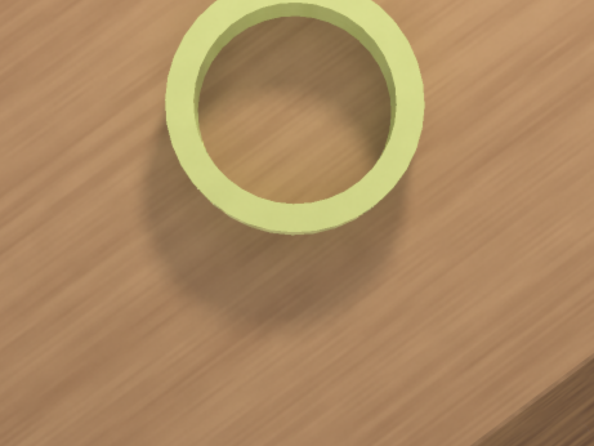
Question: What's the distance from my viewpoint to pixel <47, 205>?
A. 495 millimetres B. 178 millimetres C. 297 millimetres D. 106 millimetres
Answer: A. 495 millimetres

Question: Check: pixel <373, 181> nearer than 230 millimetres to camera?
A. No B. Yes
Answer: A. No

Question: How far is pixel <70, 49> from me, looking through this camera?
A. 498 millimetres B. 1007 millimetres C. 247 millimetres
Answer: A. 498 millimetres

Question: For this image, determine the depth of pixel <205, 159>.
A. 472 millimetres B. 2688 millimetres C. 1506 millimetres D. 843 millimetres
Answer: A. 472 millimetres

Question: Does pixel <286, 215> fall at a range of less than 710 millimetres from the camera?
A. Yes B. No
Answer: A. Yes

